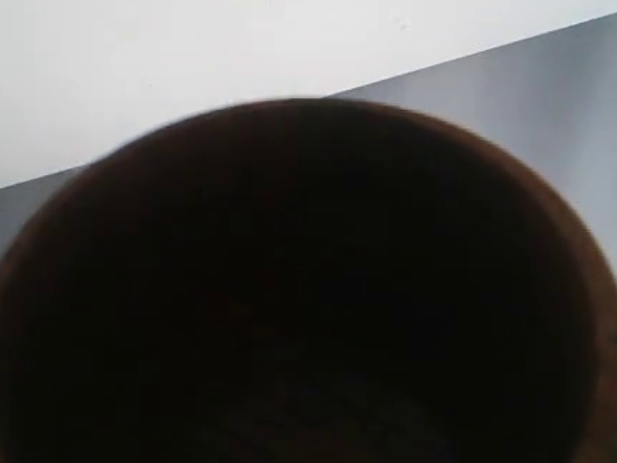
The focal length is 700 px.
Question: Which lies at the greater depth: the point at (480, 26) or the point at (574, 147)?
Answer: the point at (574, 147)

Question: Given 1000 mm, is the point at (549, 83) nearer the camera than that?
Answer: yep

Question: Could you tell me how far apart the point at (480, 26) and the point at (536, 71) really are?
Answer: approx. 265 mm

